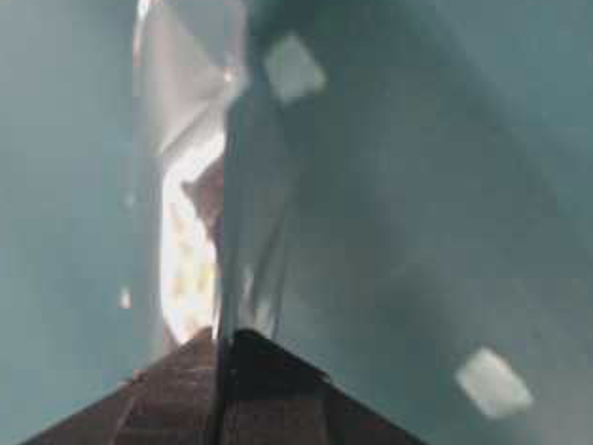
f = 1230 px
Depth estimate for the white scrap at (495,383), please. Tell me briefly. Looks like 290 mm.
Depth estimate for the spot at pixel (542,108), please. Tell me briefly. Looks like 276 mm.
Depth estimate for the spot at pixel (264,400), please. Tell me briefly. Looks like 122 mm.
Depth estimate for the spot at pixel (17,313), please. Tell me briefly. Looks like 317 mm.
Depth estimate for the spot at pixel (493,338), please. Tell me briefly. Looks like 289 mm.
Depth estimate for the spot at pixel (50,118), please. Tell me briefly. Looks like 304 mm.
